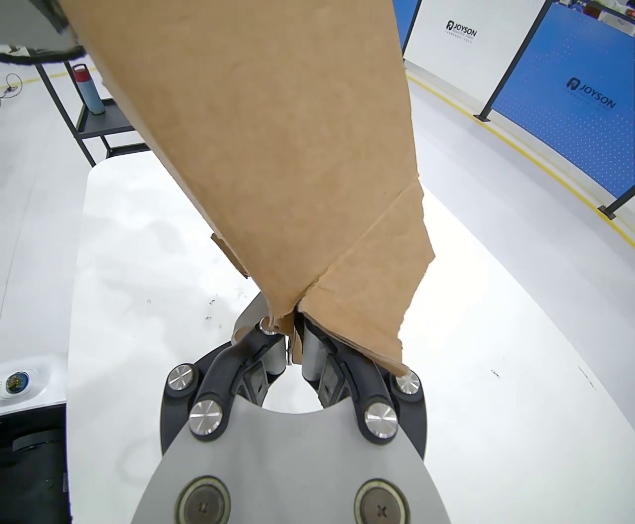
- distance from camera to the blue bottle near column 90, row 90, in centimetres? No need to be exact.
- 99 cm
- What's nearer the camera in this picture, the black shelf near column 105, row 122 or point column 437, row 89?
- The black shelf near column 105, row 122
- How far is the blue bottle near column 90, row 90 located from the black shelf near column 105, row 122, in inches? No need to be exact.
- 6 in
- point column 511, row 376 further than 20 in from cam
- No
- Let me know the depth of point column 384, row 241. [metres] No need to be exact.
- 0.09 m
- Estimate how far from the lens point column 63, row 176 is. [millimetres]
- 1252 mm
